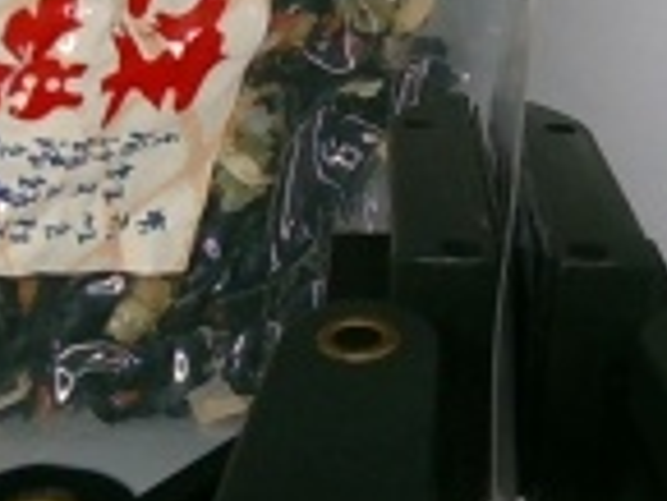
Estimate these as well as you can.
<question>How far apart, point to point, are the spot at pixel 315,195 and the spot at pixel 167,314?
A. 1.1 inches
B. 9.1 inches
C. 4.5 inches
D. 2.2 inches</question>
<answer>A</answer>
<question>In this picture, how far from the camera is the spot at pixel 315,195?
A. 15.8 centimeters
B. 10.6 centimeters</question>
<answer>A</answer>
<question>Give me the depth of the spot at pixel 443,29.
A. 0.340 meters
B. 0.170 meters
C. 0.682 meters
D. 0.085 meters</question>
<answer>B</answer>
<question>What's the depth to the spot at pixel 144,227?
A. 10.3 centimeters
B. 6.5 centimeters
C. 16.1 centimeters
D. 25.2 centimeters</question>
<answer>C</answer>
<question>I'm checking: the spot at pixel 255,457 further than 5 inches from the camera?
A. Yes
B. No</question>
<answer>B</answer>
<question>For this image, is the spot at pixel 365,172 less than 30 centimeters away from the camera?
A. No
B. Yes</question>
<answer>B</answer>
